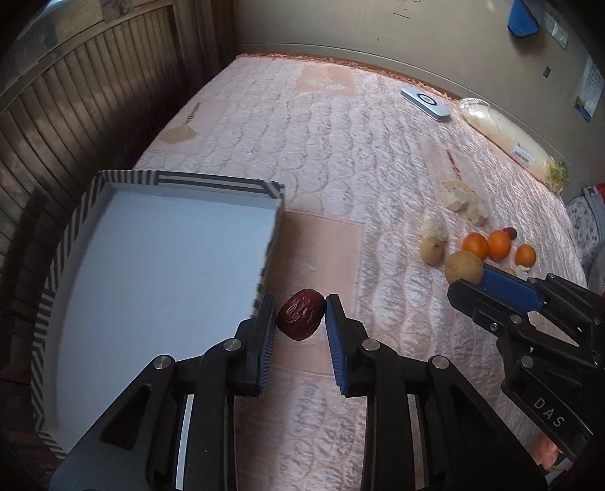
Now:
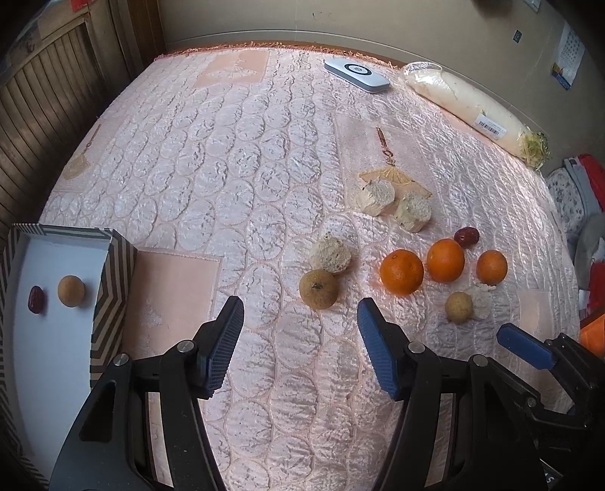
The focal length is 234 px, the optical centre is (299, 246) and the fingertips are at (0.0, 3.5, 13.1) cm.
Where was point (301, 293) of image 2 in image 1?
[422, 251]
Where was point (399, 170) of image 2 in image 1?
[464, 183]
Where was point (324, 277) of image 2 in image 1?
[438, 241]
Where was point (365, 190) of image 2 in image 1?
[450, 192]
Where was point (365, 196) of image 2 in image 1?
[451, 196]
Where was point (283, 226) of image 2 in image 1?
[402, 208]
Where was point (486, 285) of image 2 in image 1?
[523, 266]
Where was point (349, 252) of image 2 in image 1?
[447, 229]
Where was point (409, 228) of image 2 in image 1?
[474, 222]
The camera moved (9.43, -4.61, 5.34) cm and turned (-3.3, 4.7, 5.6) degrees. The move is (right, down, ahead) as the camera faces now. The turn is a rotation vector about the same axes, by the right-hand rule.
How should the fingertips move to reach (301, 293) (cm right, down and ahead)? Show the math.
Match in image 1: (422, 251)
Lens distortion: too large to triangulate
Depth by eye ≈ 14.1 cm
Right of the camera = (x - centre x) × depth / focal length = (301 - 299) × 14.1 / 234 = 0.1 cm
Down from the camera = (y - centre y) × depth / focal length = (293 - 246) × 14.1 / 234 = 2.8 cm
Offset = (right, down, depth) - fingertips = (0.1, 2.8, 14.1) - (0.0, 3.5, 13.1) = (0.1, -0.7, 1.0) cm
If I closed now, would that point be between the fingertips? maybe
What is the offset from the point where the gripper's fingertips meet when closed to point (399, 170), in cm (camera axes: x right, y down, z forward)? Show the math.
Match in image 1: (464, 183)
Lens distortion: too large to triangulate
Depth by eye ≈ 21.1 cm
Right of the camera ≈ 10.1 cm
Down from the camera ≈ -7.7 cm
Offset = (right, down, depth) - fingertips = (10.1, -7.7, 21.1) - (0.0, 3.5, 13.1) = (10.1, -11.2, 8.0) cm
If I closed now, would that point be between the fingertips? no
